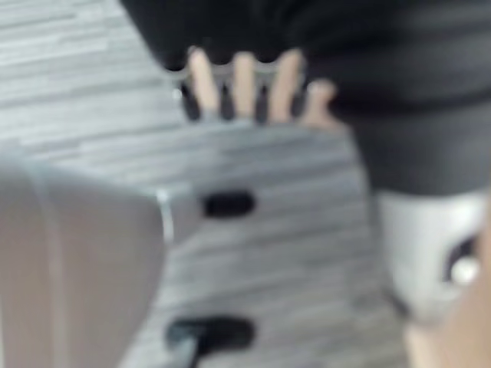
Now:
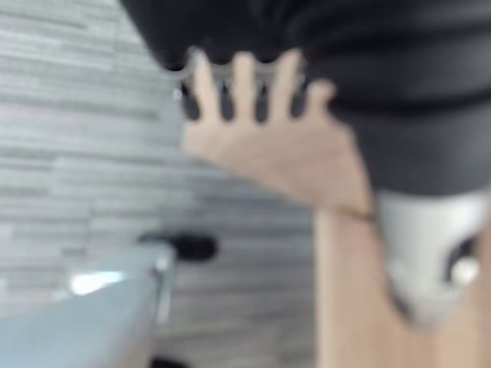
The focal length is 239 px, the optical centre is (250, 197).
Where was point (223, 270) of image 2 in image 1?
[266, 220]
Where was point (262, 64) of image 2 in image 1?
on the gripper
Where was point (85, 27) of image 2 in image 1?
[75, 15]
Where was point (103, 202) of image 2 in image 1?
[131, 176]
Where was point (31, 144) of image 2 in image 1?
[55, 137]
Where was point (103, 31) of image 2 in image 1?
[92, 14]
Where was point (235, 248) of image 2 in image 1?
[273, 196]
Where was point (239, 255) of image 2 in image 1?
[280, 202]
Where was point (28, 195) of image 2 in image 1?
hidden
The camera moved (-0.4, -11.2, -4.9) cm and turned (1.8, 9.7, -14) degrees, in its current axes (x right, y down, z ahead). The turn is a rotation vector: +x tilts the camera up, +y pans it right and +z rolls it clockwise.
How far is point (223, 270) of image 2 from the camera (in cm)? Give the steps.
Same point in image 1: (266, 220)
Lens distortion: small
Without the rotation = (266, 220) rotated by (-1.8, -9.7, 14) degrees = (219, 226)
Shift in y = 226 - 270 = -44 px
Pixels from centre = 226 - 197 = 29 px
Depth = (focal length × move down - pixels from centre × move ahead) / shift = (239 × (-11.2) - 29 × (-4.9)) / (-44) = (-2676.8 - (-142.1)) / (-44) = -2534.7 / (-44) = 57.6 cm
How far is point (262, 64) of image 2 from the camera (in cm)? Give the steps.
Same point in image 1: it moves with the camera, so can't triangulate
Depth ≈ 10.0 cm
